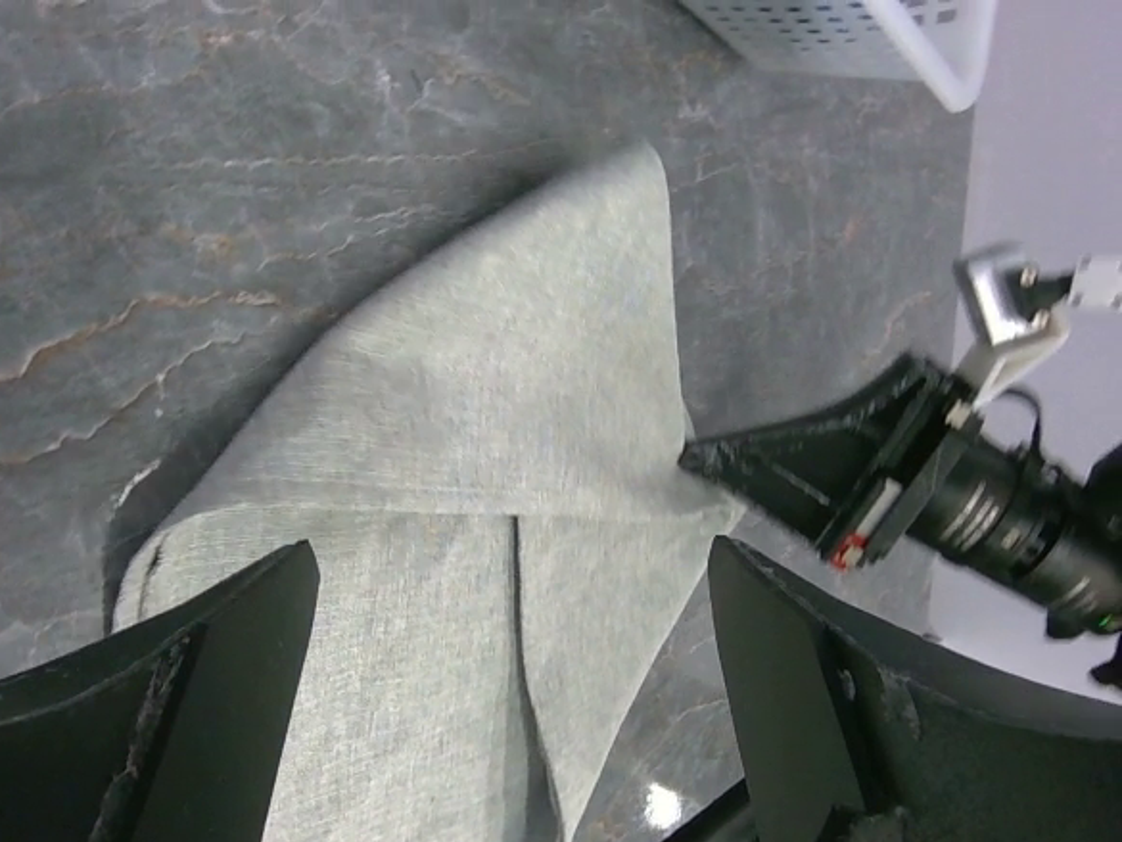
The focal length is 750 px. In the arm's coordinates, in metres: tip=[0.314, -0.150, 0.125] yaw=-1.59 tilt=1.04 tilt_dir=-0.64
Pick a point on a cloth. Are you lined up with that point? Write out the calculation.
Cloth: at (472, 445)
Going straight down, the gripper lands at: (274, 503)
Offset right in the image ≈ 0.083 m
Offset up in the image ≈ 0.012 m
Image right, in the arm's axes = (cos(yaw), sin(yaw)) = (cos(-1.59), sin(-1.59)) = (-0.019, -1.000)
Image up, in the arm's axes = (-sin(yaw), cos(yaw)) = (1.000, -0.019)
Move = offset right * image right + offset up * image up = 0.083 * (-0.019, -1.000) + 0.012 * (1.000, -0.019) = (0.010, -0.083) m
New position = tip + move = (0.314, -0.150) + (0.010, -0.083) = (0.324, -0.233) m
Length of the move = sqrt(0.010^2 + (-0.083)^2) = 0.084 m
Lined up (within 0.02 m)? 0.084 >= 0.02, so no
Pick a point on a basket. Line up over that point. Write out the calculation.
Basket: at (877, 52)
Going straight down, the gripper lands at: (274, 503)
Offset right in the image ≈ 0.237 m
Offset up in the image ≈ 0.173 m
Image right, in the arm's axes = (cos(yaw), sin(yaw)) = (cos(-1.59), sin(-1.59)) = (-0.019, -1.000)
Image up, in the arm's axes = (-sin(yaw), cos(yaw)) = (1.000, -0.019)
Move = offset right * image right + offset up * image up = 0.237 * (-0.019, -1.000) + 0.173 * (1.000, -0.019) = (0.168, -0.240) m
New position = tip + move = (0.314, -0.150) + (0.168, -0.240) = (0.482, -0.390) m
Length of the move = sqrt(0.168^2 + (-0.240)^2) = 0.293 m
Lined up before moving (within 0.02 m)? 0.293 >= 0.02, so no
